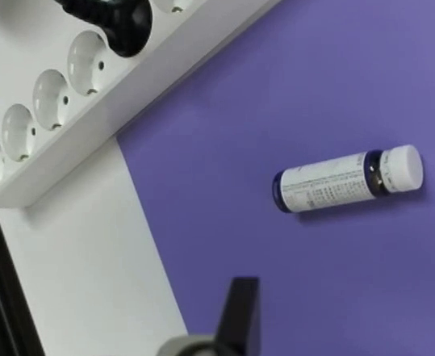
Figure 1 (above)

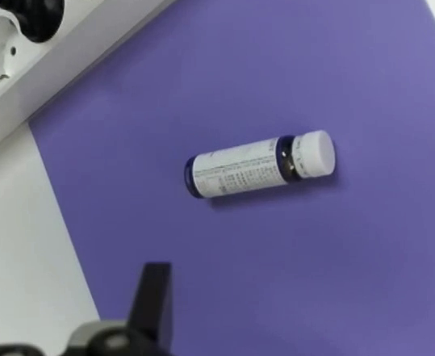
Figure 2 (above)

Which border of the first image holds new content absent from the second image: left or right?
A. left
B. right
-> A. left
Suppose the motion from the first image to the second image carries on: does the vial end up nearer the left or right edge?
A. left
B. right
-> A. left
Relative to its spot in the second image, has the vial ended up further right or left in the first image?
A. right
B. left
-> A. right
